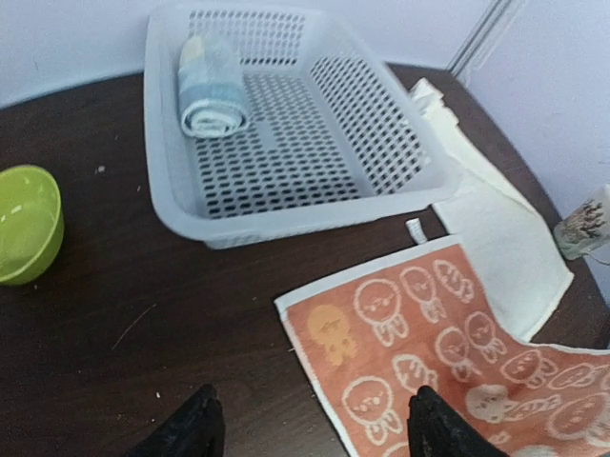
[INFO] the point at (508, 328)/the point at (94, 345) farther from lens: the point at (508, 328)
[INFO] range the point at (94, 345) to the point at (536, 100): 34 in
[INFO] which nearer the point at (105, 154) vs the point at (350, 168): the point at (105, 154)
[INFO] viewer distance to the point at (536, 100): 22 in
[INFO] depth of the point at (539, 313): 15 in
